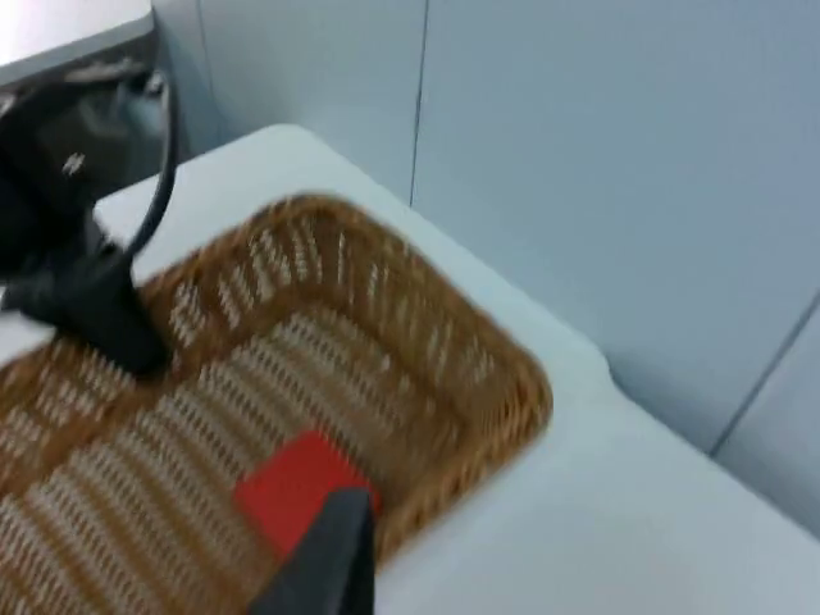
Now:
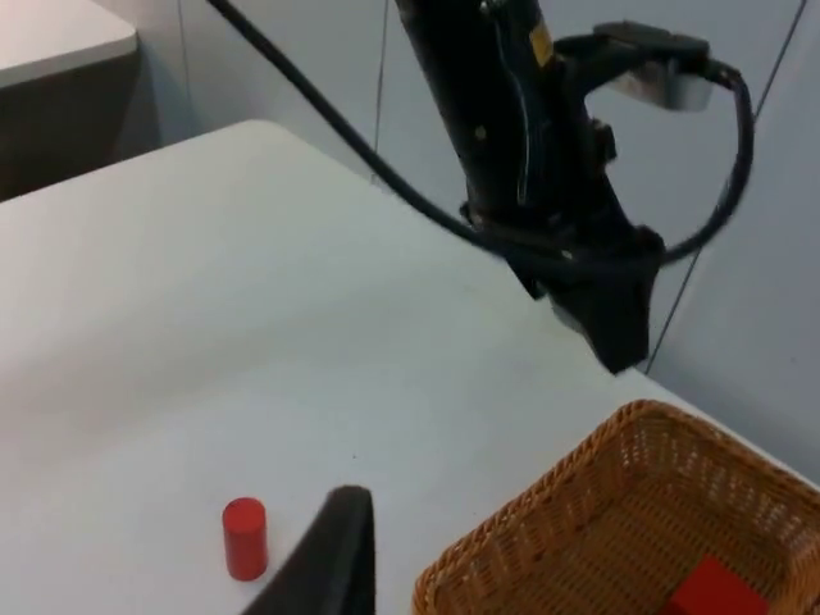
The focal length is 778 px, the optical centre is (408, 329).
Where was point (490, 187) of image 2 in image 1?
moved
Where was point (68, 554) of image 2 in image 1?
out of view
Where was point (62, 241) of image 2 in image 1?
hidden
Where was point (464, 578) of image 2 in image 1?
out of view
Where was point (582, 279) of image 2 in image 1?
moved
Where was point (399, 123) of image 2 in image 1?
[439, 147]
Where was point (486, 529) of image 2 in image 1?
out of view
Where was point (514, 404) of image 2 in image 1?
[561, 500]
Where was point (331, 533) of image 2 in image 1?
on the gripper
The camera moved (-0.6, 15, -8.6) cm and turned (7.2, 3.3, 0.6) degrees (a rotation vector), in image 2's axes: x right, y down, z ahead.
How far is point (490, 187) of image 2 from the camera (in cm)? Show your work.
In image 1: it moved, so can't triangulate
Estimated depth ≈ 35.7 cm
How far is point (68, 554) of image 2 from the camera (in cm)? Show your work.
In image 1: out of view, so can't triangulate
Estimated depth ≈ 55.6 cm
